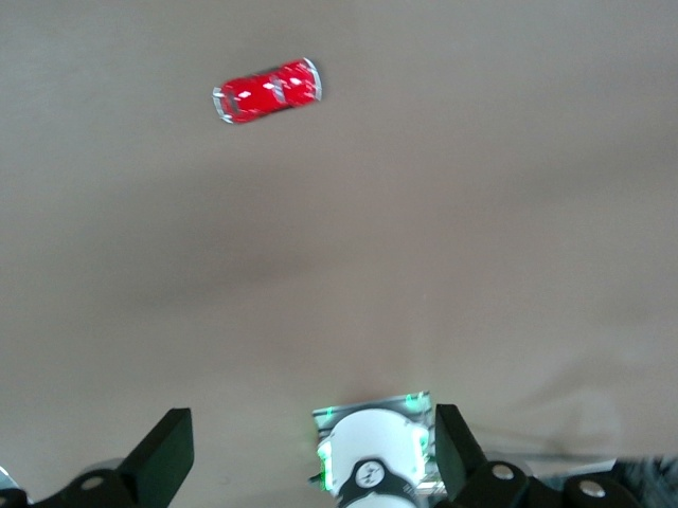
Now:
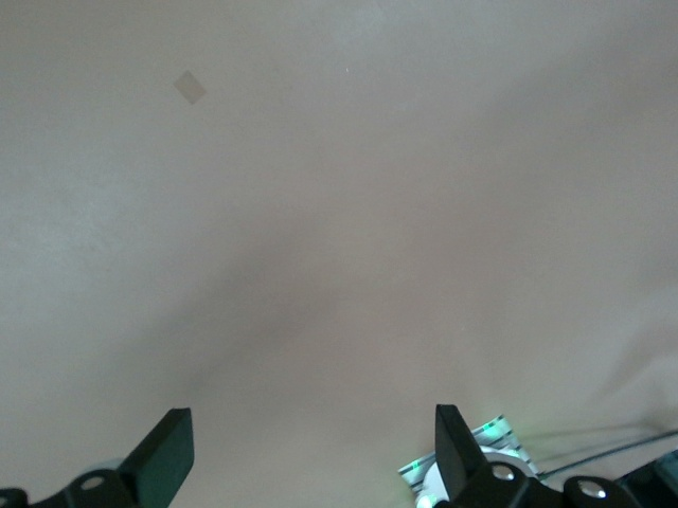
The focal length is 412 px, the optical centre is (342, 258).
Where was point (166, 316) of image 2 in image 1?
[131, 179]
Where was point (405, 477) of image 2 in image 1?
[316, 420]
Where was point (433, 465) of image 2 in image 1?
[348, 417]
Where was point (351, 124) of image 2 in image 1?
[392, 42]
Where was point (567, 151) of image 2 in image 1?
[590, 156]
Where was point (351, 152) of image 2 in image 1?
[381, 74]
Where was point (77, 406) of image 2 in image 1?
[6, 241]
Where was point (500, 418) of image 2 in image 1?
[425, 394]
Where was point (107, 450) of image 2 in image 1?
[26, 297]
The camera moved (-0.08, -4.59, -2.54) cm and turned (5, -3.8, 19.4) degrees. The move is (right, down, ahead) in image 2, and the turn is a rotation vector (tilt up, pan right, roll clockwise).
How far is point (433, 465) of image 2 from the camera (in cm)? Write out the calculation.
In image 1: (348, 417)
Lens distortion: small
Without the rotation = (348, 417) rotated by (-5, 3.8, -19.4) degrees = (437, 444)
Shift in y = 444 - 465 = -21 px
Pixels from centre = 444 - 258 = 186 px
Depth = (focal length * move down - pixels from centre * move ahead) / shift = (412 * (-4.59) - 186 * (-2.54)) / (-21) = (-1891.08 - (-472.44)) / (-21) = -1418.64 / (-21) = 67.6 cm
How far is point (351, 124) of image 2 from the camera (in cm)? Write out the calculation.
In image 1: (392, 42)
Lens distortion: small
Without the rotation = (392, 42) rotated by (-5, 3.8, -19.4) degrees = (351, 76)
Shift in y = 76 - 124 = -48 px
Pixels from centre = 76 - 258 = -182 px
Depth = (focal length * move down - pixels from centre * move ahead) / shift = (412 * (-4.59) - (-182) * (-2.54)) / (-48) = (-1891.08 - 462.28) / (-48) = -2353.36 / (-48) = 49.0 cm
